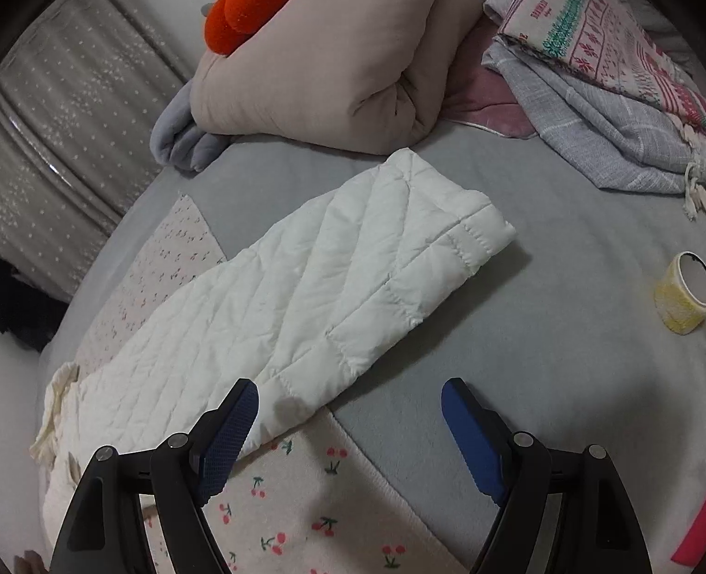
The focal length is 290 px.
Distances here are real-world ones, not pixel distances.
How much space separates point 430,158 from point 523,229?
10.8 centimetres

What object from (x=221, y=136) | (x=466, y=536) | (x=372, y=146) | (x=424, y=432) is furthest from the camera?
(x=221, y=136)

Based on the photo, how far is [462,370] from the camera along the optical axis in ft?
0.384

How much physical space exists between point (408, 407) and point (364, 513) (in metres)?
0.052

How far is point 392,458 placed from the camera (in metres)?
0.106

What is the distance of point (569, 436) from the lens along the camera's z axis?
0.262ft

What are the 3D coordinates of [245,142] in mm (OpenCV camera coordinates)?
(-196, -269, 455)

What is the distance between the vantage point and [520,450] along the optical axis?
63 mm

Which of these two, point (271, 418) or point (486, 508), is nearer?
point (486, 508)

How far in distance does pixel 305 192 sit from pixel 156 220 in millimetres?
508

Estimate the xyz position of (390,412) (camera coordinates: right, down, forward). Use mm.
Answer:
(17, 56, 119)

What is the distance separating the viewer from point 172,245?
0.343 meters

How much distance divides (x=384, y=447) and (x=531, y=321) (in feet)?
0.286

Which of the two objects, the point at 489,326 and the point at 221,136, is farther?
the point at 221,136

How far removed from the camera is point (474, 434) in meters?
0.077

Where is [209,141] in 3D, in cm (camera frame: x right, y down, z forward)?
(-30.9, -32.2, 51.1)

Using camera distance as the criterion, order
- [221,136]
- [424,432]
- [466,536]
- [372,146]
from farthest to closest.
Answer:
[221,136] → [372,146] → [424,432] → [466,536]

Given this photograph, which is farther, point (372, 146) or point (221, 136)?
point (221, 136)

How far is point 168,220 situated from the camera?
0.439m

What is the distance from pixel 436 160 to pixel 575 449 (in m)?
0.214

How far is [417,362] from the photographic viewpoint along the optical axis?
0.420 ft

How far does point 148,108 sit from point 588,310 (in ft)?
8.602

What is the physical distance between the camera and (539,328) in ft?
0.353
